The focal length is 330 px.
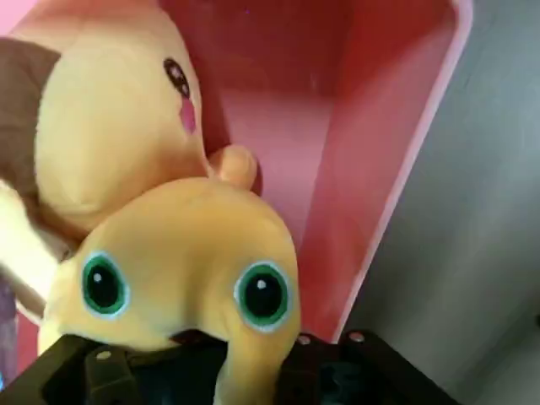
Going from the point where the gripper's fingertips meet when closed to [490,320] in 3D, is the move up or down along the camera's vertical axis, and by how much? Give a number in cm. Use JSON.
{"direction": "down", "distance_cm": 7.7}

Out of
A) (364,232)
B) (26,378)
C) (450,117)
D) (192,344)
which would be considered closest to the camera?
(26,378)

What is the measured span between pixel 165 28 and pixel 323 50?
90mm

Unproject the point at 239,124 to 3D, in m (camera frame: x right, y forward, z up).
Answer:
(-0.022, 0.219, 0.055)

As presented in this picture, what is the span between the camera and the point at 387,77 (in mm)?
141

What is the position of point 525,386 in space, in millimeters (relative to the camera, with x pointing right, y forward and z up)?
(362, 465, -256)

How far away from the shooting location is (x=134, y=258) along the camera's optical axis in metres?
0.100

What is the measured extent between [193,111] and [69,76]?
0.058 meters

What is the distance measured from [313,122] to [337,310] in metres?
0.121

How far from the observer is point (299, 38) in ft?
0.620

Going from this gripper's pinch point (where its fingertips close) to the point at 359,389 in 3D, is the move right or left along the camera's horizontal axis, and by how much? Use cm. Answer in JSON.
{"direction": "right", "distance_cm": 3.2}

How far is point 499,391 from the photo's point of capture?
474 mm

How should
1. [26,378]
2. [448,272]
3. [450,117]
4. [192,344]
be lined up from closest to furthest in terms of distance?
[26,378] < [192,344] < [450,117] < [448,272]

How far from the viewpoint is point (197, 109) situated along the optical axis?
167 mm

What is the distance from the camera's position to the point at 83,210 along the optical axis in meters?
0.117

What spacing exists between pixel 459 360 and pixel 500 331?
0.069 meters

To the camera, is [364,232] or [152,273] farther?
[364,232]

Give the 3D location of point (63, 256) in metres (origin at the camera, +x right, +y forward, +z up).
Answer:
(-0.073, 0.114, -0.018)

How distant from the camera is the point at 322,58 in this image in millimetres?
196

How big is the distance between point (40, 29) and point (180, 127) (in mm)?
60

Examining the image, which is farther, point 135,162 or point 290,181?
point 290,181

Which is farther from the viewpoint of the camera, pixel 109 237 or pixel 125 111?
pixel 125 111

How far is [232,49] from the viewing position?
191mm

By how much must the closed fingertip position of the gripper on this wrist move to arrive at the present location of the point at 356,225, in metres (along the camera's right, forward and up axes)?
(0.052, 0.012, 0.041)

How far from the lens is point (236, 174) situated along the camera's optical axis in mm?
222

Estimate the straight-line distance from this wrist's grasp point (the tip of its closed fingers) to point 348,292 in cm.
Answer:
5.3

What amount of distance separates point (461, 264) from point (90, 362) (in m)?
0.318
